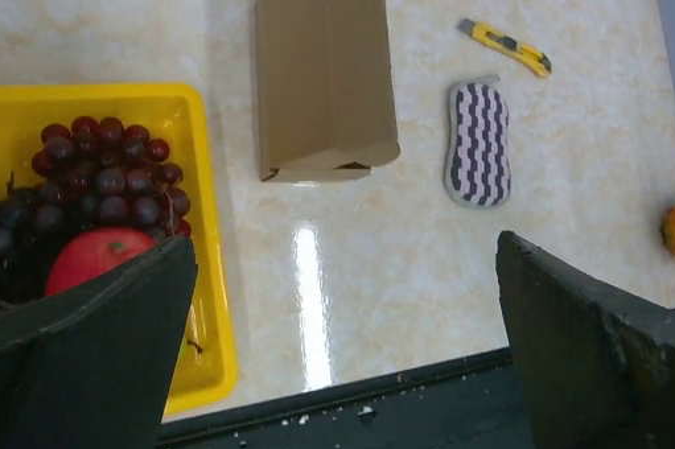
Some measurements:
Question: How long is the purple-and-white wavy-striped pouch at pixel 478,178, as best you can tell?
A. 270 millimetres B. 46 millimetres C. 149 millimetres D. 82 millimetres
Answer: C. 149 millimetres

Question: Which object has the greater depth, the box at pixel 328,123 or the purple-and-white wavy-striped pouch at pixel 478,178?
A. the box B. the purple-and-white wavy-striped pouch
Answer: B. the purple-and-white wavy-striped pouch

